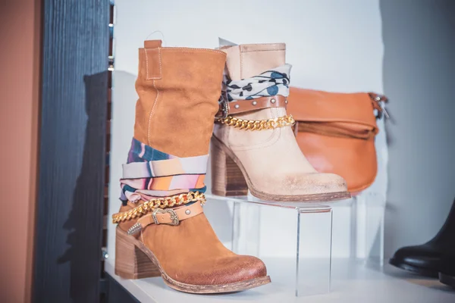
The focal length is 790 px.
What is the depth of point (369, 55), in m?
1.660
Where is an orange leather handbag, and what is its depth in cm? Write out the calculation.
Position in the image: (338, 132)
Opposite edges: (294, 87), (374, 180)
Size in pixels = √((374 - 294)² + (180 - 87)²) = 123 px
True size ≈ 22.5 cm
Depth = focal length · true size / size in pixels = 790 · 22.5 / 123 = 144.5 cm
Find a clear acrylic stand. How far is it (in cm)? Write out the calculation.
Position in the image: (276, 246)
Opposite edges: (206, 196), (329, 267)
Size in pixels = √((329 - 206)² + (267 - 196)²) = 142 px
True size ≈ 27.3 cm
Depth = focal length · true size / size in pixels = 790 · 27.3 / 142 = 151.9 cm
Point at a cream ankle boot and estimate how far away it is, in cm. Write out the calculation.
Position in the image: (262, 134)
Opposite edges: (235, 46), (283, 199)
Size in pixels = √((283 - 235)² + (199 - 46)²) = 160 px
True size ≈ 26.2 cm
Depth = focal length · true size / size in pixels = 790 · 26.2 / 160 = 129.4 cm
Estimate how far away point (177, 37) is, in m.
1.484
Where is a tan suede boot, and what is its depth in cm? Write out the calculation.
Position in the image: (172, 179)
Opposite edges: (167, 48), (183, 291)
Size in pixels = √((183 - 167)² + (291 - 48)²) = 244 px
True size ≈ 36.5 cm
Depth = focal length · true size / size in pixels = 790 · 36.5 / 244 = 118.2 cm
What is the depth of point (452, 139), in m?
1.724
